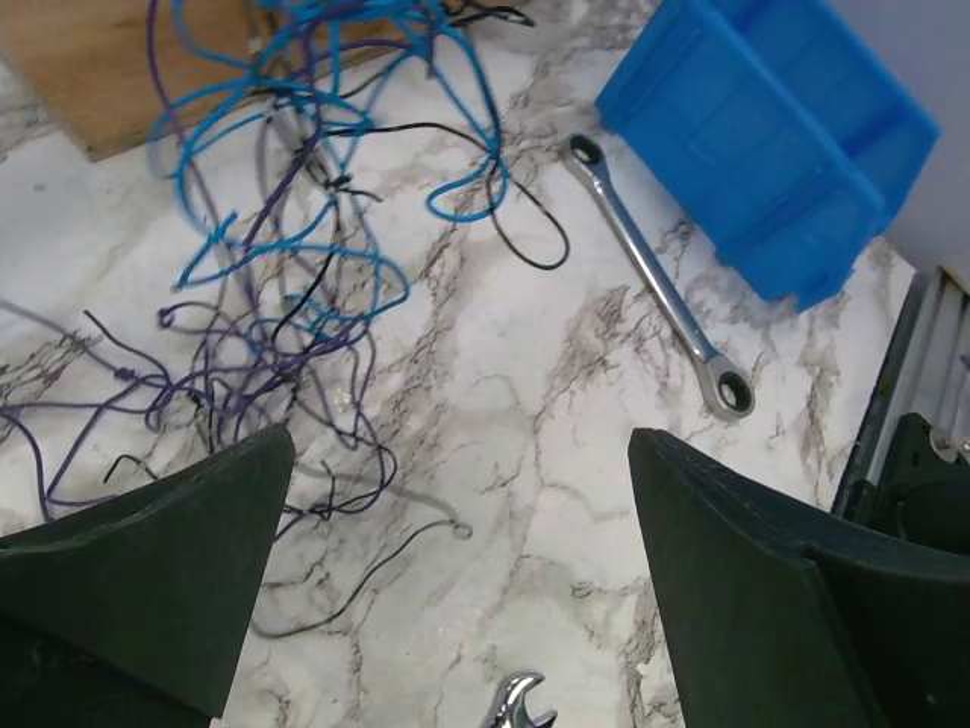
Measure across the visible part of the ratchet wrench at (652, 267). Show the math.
True size ≈ 23.0 cm
Edge pixels: (575, 135), (740, 416)
Size in the image = √((740 - 575)² + (416 - 135)²) = 326 px
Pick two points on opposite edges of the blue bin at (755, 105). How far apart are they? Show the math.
True size ≈ 17.7 cm
Edge pixels: (684, 206), (861, 45)
Size in the image = √((861 - 684)² + (206 - 45)²) = 239 px
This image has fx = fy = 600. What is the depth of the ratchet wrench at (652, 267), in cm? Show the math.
Distance = focal length · true size / size in the image = 600 · 23.0 / 326 = 42.3 cm
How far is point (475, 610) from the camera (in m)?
0.285
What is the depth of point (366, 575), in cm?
27.1
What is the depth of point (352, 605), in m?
0.264
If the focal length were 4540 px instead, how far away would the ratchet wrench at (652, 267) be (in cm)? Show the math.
Distance = focal length · true size / size in the image = 4540 · 23.0 / 326 = 320.3 cm
